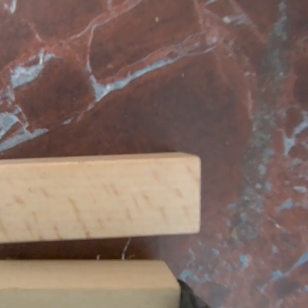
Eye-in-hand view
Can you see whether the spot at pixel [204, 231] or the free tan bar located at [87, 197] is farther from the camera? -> spot at pixel [204, 231]
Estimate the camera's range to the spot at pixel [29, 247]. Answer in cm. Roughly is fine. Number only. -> 9
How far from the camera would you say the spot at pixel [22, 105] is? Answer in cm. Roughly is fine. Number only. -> 9
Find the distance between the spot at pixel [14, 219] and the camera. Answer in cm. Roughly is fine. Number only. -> 8
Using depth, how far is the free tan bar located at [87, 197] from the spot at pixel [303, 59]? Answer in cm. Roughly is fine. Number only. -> 10
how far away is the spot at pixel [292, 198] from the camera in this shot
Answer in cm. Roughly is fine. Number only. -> 13
